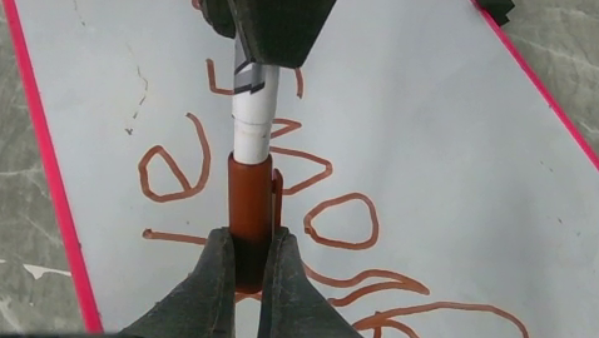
Operator: Give me the range from the camera to the spot at pixel (x=83, y=74).
Robot: I'd estimate 10.3 in.
Operator: Find the depth of the spot at pixel (x=514, y=259).
Robot: The depth is 10.7 in.
Operator: Estimate how far the spot at pixel (x=514, y=259) lies from the spot at pixel (x=311, y=73) in the physical scene.
Robot: Close to 5.7 in.
Operator: what is distance of the spot at pixel (x=584, y=240) to the camera
Robot: Estimated at 11.5 in.
